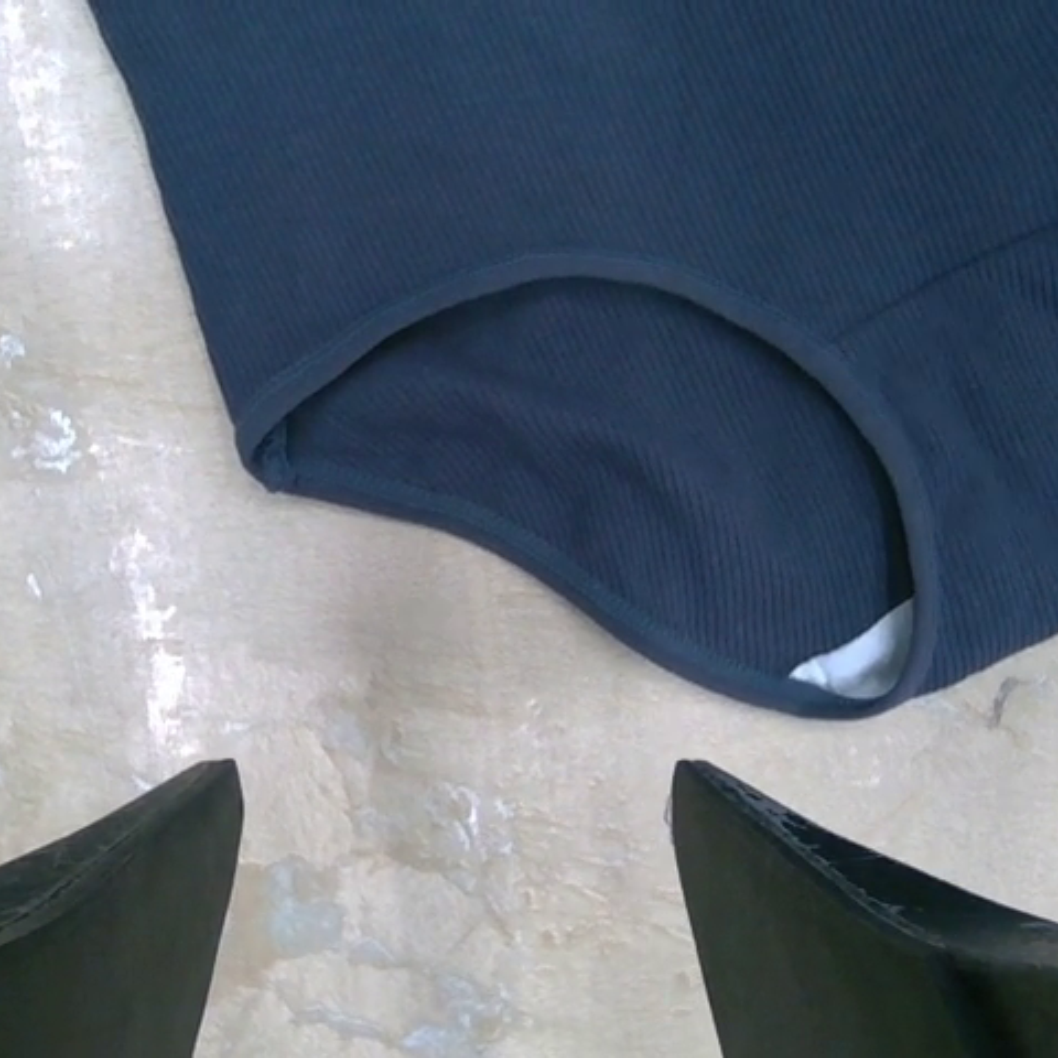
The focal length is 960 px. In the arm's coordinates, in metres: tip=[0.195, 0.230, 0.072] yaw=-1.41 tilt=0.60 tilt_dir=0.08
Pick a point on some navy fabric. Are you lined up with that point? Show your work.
Navy fabric: at (792, 307)
Where the gripper would land if lowered vertically: (438, 662)
Gap right in the image ≈ 0.073 m
Gap up in the image ≈ 0.077 m
Image right, in the arm's axes = (cos(yaw), sin(yaw)) = (cos(-1.41), sin(-1.41)) = (0.160, -0.987)
Image up, in the arm's axes = (-sin(yaw), cos(yaw)) = (0.987, 0.160)
Move = gap right × image right + gap up × image up = 0.073 × (0.160, -0.987) + 0.077 × (0.987, 0.160) = (0.088, -0.060) m
Target = tip + move = (0.195, 0.230) + (0.088, -0.060) = (0.283, 0.170) m
Distance to move = √(0.088² + (-0.060)²) = 0.107 m
Lined up (within 0.02 m)? 0.107 ≥ 0.02, so no
